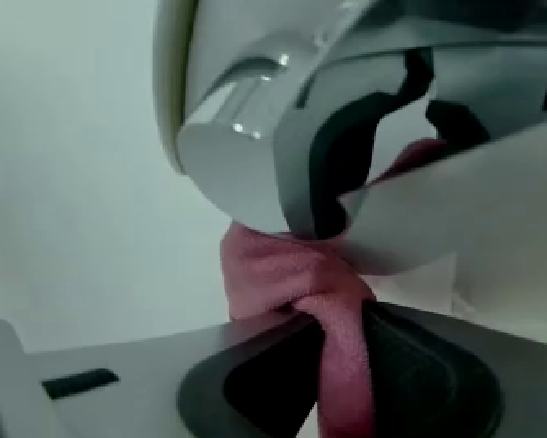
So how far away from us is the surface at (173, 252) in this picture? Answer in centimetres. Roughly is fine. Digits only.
27
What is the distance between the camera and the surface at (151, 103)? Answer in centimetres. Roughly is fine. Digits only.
28
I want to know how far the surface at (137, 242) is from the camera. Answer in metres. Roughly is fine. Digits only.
0.26
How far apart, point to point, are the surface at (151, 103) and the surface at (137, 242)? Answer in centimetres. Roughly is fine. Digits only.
16
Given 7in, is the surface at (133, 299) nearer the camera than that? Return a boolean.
false
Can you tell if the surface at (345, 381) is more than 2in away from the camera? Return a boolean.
true
